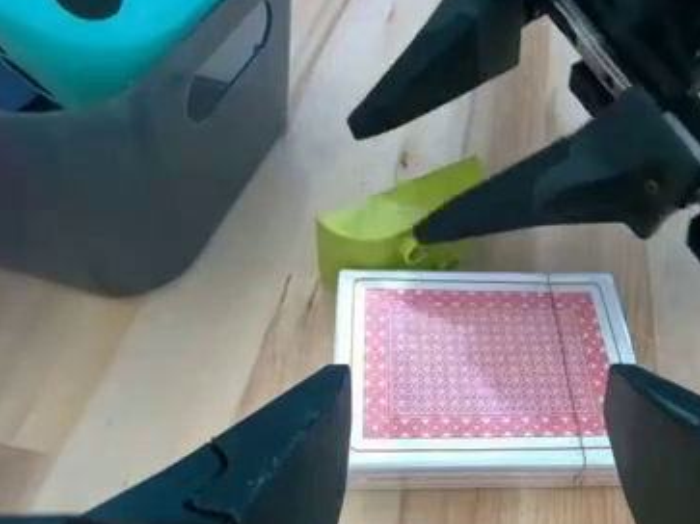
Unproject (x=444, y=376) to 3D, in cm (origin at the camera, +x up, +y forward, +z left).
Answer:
(-3.3, 17.9, -2.8)

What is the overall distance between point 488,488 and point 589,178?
0.09m

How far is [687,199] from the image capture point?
167 millimetres

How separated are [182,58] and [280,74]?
7.7 cm

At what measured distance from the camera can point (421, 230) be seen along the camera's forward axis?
0.19 m

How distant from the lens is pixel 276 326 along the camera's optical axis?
0.21 m

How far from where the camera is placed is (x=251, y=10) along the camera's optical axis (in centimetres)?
21.0

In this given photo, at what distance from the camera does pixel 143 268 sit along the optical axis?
0.694 ft

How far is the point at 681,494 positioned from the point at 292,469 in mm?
50

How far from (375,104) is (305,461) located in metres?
0.15

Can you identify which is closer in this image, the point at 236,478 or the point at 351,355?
the point at 236,478

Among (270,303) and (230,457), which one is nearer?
(230,457)

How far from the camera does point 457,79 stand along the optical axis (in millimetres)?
216

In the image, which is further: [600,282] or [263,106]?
[263,106]

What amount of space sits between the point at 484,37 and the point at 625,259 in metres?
0.10

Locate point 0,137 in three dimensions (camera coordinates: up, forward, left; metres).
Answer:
(0.031, 0.167, 0.085)

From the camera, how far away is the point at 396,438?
16.7 cm

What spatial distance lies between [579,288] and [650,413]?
4.68 inches

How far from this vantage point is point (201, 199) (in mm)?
219

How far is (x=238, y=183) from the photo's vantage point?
0.808ft

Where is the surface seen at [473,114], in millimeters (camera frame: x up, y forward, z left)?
(68, 286, -57)

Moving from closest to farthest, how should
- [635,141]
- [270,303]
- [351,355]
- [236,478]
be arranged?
[236,478], [635,141], [351,355], [270,303]

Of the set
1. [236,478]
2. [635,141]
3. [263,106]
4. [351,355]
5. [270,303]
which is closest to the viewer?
[236,478]
